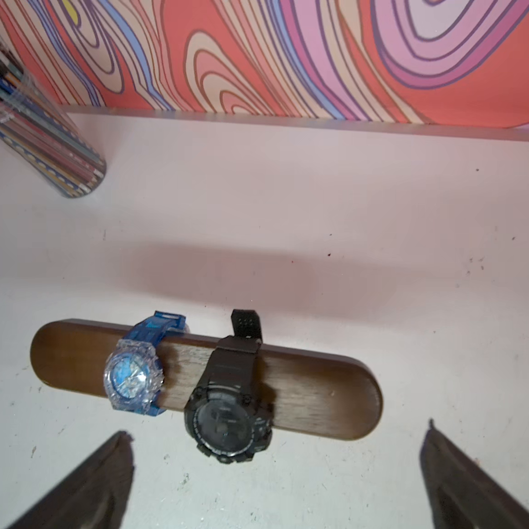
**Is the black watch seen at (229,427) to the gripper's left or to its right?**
left

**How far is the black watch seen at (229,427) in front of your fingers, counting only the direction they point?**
6.3 cm

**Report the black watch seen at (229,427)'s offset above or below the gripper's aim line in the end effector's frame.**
down 7.1 cm

